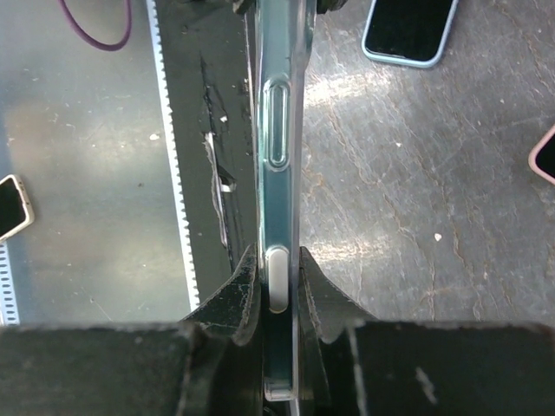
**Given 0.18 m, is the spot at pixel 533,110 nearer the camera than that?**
No.

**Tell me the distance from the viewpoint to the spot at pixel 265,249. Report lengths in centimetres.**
9.5 cm.

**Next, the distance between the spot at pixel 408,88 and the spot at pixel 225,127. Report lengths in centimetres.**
20.5 cm.

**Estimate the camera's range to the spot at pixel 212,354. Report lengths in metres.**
0.043 m.

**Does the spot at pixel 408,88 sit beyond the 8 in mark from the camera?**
Yes.

